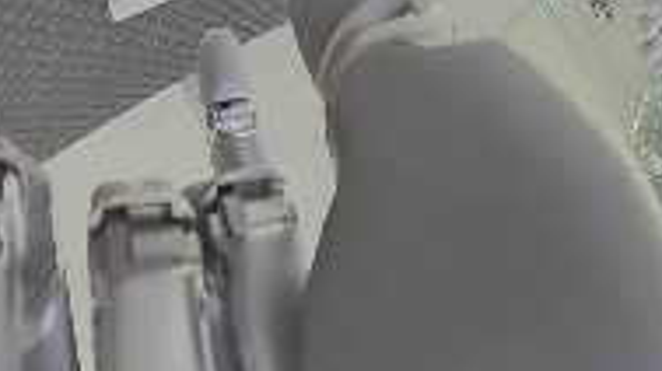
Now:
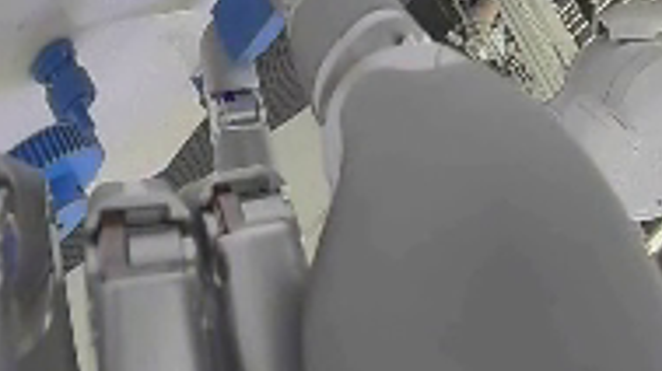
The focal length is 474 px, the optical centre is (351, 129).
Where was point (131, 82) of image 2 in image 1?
out of view
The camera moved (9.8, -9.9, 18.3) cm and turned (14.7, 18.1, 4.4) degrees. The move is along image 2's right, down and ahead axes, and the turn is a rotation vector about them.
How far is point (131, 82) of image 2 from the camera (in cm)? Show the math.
Match in image 1: out of view, so can't triangulate
Depth ≈ 18.0 cm
